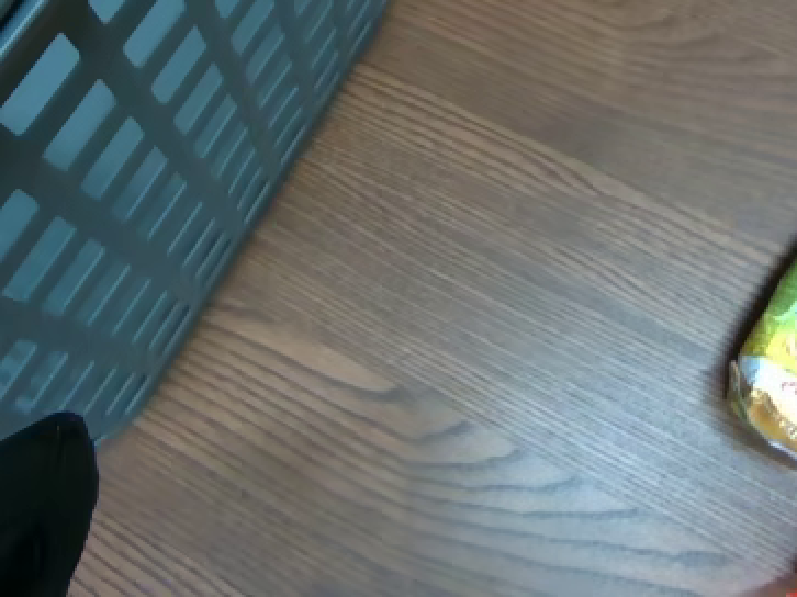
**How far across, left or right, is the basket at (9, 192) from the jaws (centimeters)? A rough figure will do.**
Left 12 centimetres

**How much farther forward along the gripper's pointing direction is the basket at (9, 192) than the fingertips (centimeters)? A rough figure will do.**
10 centimetres

